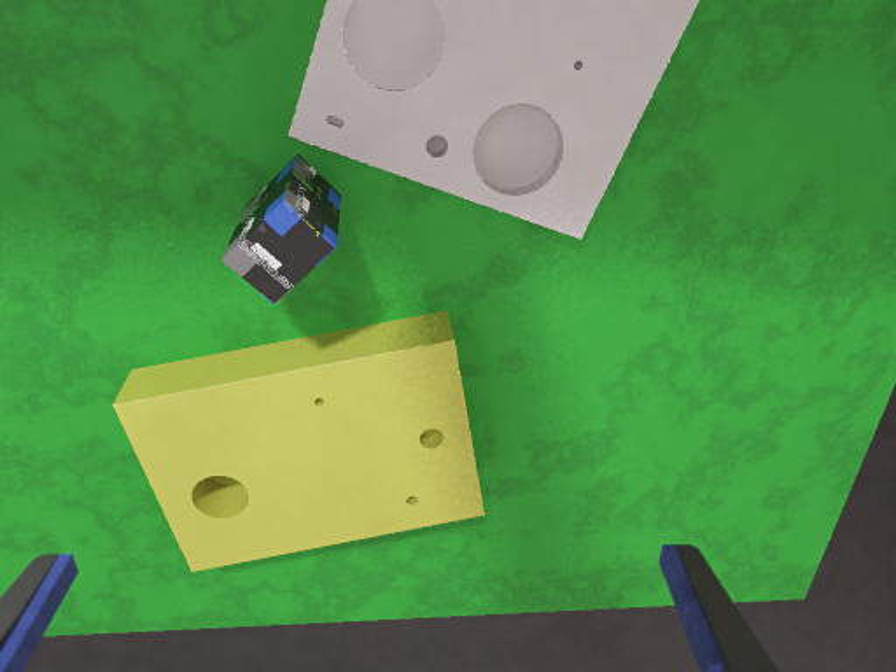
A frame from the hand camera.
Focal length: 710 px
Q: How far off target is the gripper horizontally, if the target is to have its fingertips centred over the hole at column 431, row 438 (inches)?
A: 7.2
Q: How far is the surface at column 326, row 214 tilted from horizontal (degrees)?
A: 90
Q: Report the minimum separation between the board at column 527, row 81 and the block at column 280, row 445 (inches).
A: 2.9
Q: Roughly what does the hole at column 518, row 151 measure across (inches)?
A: 2.0
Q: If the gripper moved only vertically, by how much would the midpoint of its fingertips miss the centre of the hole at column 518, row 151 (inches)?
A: 3.3
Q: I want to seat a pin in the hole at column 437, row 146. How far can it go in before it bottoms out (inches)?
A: 0.5
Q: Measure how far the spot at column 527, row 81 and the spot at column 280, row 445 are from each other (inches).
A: 10.1
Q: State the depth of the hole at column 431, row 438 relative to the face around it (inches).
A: 0.5
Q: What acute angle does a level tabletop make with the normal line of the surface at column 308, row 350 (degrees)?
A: 0
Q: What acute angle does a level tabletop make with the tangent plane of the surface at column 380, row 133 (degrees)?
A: 0
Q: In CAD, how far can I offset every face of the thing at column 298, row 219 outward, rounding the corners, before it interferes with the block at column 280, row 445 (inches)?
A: 2.4
